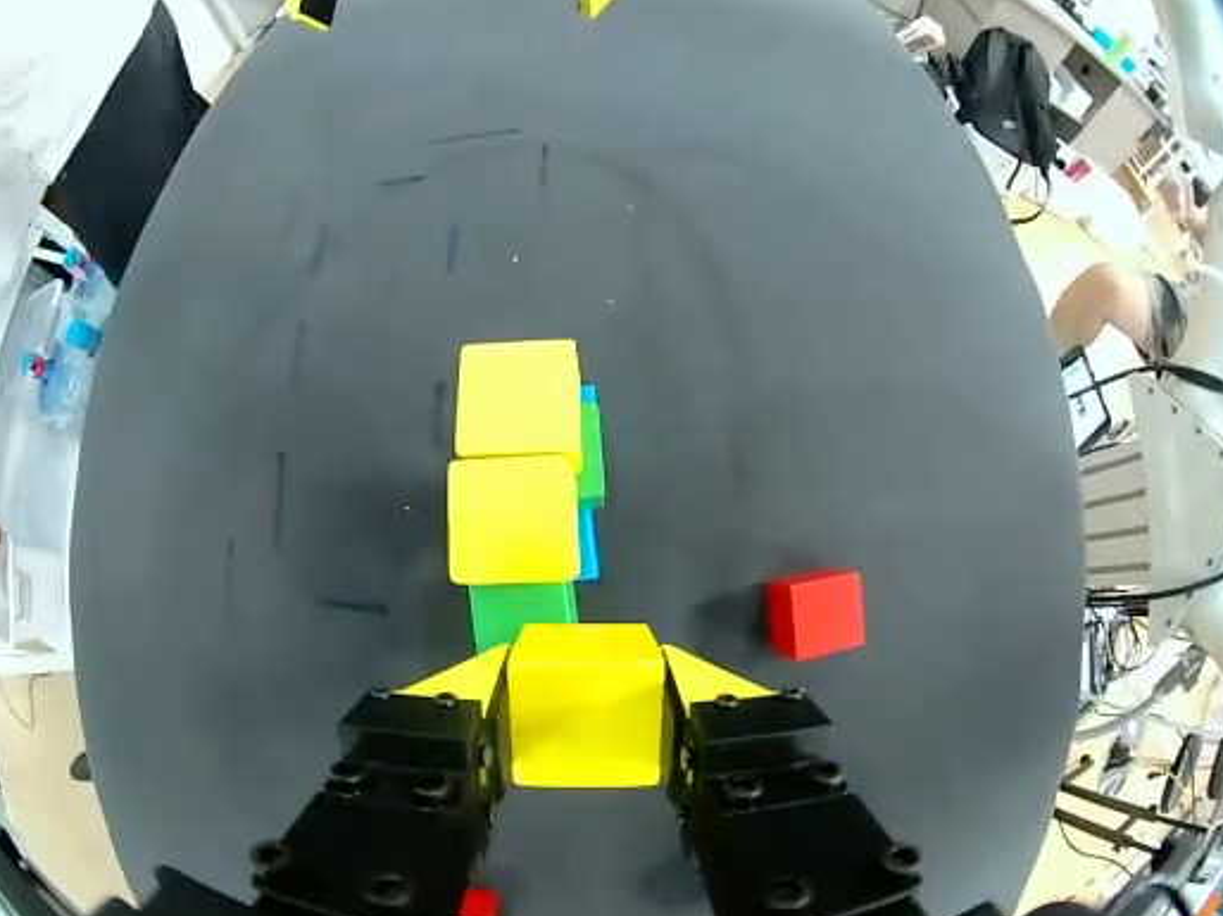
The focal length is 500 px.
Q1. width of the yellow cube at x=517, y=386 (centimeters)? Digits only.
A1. 3.1

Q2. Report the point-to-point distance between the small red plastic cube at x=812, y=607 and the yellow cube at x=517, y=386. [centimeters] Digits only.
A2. 13.3

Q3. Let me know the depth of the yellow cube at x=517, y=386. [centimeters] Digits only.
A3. 12.7

